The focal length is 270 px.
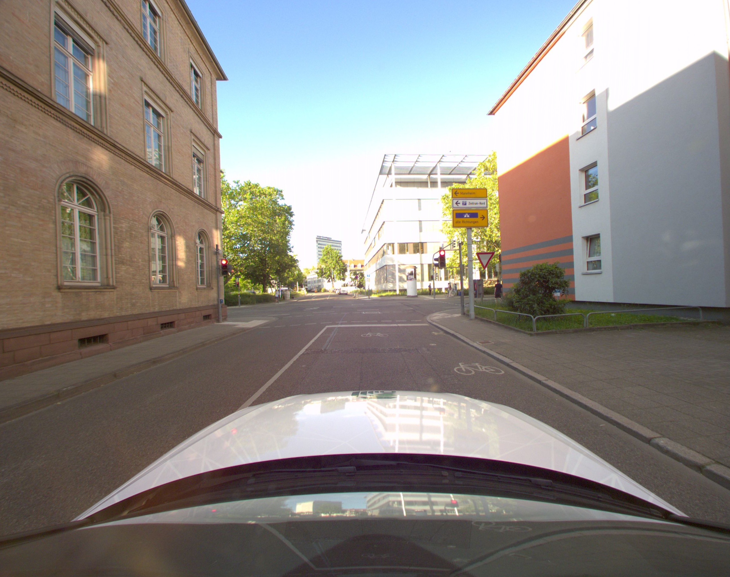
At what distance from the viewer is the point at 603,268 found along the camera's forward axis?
10473 mm

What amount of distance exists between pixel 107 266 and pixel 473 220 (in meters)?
12.4

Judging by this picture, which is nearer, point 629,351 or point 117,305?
point 629,351

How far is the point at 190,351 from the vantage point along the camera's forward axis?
7.88 meters

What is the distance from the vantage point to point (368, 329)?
33.4ft

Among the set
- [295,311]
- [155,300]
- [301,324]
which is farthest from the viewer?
[295,311]

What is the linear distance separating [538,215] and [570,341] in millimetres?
9485

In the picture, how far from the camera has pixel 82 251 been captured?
23.8 feet

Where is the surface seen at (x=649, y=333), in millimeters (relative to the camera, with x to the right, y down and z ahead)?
(6850, 1129, 6698)

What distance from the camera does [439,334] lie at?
8951 mm

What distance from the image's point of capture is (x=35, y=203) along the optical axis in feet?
19.5

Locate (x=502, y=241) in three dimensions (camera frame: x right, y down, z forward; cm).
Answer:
(824, -277, 1696)

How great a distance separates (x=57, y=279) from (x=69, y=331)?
1231 millimetres

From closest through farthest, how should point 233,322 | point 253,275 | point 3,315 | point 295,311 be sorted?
point 3,315
point 233,322
point 295,311
point 253,275

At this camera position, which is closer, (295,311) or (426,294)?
(295,311)

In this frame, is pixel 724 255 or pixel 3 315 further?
pixel 724 255

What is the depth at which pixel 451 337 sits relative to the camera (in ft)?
28.4

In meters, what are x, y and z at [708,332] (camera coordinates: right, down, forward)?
(8.05, 1.07, 6.50)

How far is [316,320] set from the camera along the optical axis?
44.7 ft

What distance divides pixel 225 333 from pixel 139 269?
11.2 ft

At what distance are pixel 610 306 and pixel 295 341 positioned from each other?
1173 centimetres

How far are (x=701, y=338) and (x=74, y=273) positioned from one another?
15.0 metres

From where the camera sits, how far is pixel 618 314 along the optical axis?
822cm
